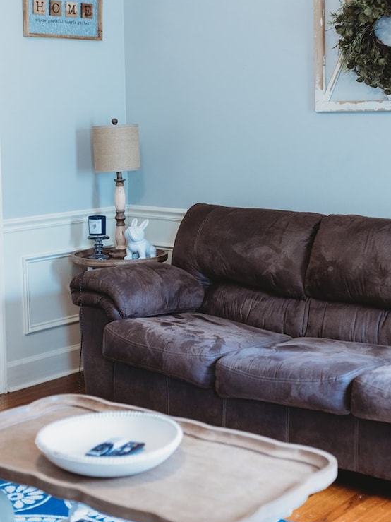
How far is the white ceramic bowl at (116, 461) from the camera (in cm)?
226.4
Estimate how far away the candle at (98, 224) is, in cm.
438.7
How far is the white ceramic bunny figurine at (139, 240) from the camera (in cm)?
431.2
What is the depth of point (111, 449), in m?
2.148
